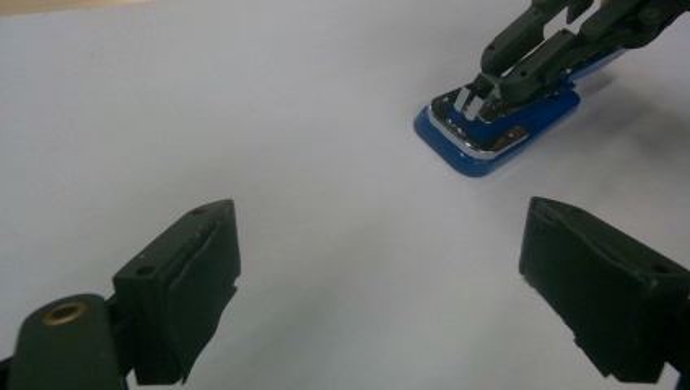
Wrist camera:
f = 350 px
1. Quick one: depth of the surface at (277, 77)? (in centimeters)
Approximately 24.0 cm.
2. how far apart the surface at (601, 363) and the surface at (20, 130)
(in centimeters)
Estimated: 25.5 cm.
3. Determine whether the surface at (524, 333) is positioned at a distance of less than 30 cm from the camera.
Yep.
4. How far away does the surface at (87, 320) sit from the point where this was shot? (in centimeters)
6.0 cm or so.
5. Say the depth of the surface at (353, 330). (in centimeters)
It's roughly 14.7 cm from the lens.
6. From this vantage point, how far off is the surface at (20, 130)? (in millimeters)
The camera is 182 mm from the surface at (20, 130).
